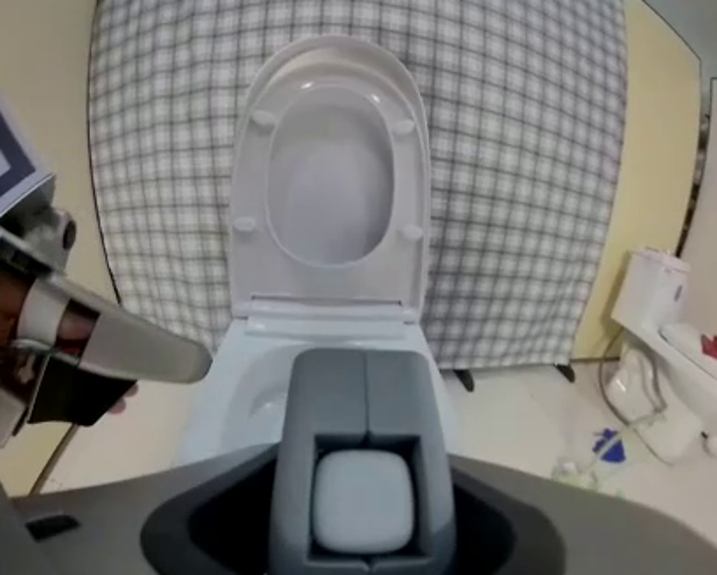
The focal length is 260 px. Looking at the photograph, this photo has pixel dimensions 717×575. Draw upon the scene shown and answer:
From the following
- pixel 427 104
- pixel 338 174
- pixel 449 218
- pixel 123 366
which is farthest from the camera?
pixel 449 218

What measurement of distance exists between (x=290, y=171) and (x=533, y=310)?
3.146ft

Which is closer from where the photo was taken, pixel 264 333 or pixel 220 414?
pixel 220 414

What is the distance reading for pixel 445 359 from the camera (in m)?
0.96

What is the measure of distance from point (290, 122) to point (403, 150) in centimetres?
21.4

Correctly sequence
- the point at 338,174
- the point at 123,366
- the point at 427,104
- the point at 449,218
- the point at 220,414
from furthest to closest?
the point at 449,218 → the point at 427,104 → the point at 338,174 → the point at 220,414 → the point at 123,366

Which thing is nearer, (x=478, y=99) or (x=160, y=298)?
(x=478, y=99)

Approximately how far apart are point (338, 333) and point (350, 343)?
0.096ft

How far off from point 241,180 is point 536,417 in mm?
1160

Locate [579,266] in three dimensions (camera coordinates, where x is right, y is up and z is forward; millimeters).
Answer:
(853, 99, 873)

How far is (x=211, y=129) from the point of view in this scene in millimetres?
632

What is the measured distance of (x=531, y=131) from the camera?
2.249 feet

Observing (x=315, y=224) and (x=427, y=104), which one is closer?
(x=315, y=224)

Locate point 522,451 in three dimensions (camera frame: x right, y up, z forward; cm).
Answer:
(53.9, -51.3, 68.8)

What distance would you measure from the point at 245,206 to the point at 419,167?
12.57 inches

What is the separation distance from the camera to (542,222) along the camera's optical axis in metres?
0.80

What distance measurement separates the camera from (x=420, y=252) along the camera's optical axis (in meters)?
0.50

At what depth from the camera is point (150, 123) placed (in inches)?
24.52

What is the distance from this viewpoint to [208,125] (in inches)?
24.71

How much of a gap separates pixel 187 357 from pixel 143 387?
3.437 ft

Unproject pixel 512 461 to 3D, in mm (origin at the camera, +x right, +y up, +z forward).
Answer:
(485, -525, 657)

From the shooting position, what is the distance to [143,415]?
2.260ft

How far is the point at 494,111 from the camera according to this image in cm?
65.8
